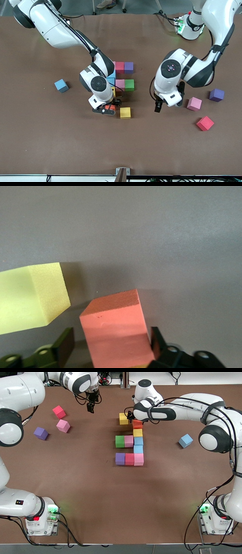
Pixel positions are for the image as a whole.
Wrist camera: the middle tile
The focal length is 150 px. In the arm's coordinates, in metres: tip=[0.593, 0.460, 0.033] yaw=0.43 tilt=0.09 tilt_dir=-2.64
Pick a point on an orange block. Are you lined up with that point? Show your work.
Orange block: at (113, 330)
Spot straight below the gripper: (112, 330)
Offset right in the image ~ 0.005 m
Offset up in the image ~ 0.013 m
Image right, in the arm's axes = (cos(yaw), sin(yaw)) = (cos(0.43), sin(0.43)) = (0.909, 0.417)
Image up, in the arm's axes = (-sin(yaw), cos(yaw)) = (-0.417, 0.909)
Move = offset right * image right + offset up * image up = 0.005 * (0.909, 0.417) + 0.013 * (-0.417, 0.909) = (-0.001, 0.014) m
Target = tip + move = (0.593, 0.460) + (-0.001, 0.014) = (0.592, 0.474) m
Length of the move = sqrt((-0.001)**2 + 0.014**2) = 0.014 m
Lined up (within 0.02 m)? 0.014 < 0.02, so yes
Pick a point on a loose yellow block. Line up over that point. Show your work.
Loose yellow block: at (30, 298)
Spot straight below the gripper: (112, 330)
Offset right in the image ~ -0.073 m
Offset up in the image ~ 0.043 m
Image right, in the arm's axes = (cos(yaw), sin(yaw)) = (cos(0.43), sin(0.43)) = (0.909, 0.417)
Image up, in the arm's axes = (-sin(yaw), cos(yaw)) = (-0.417, 0.909)
Move = offset right * image right + offset up * image up = -0.073 * (0.909, 0.417) + 0.043 * (-0.417, 0.909) = (-0.084, 0.009) m
Target = tip + move = (0.593, 0.460) + (-0.084, 0.009) = (0.509, 0.469) m
Length of the move = sqrt((-0.084)**2 + 0.009**2) = 0.084 m
Lined up already (within 0.02 m)? 0.084 >= 0.02, so no
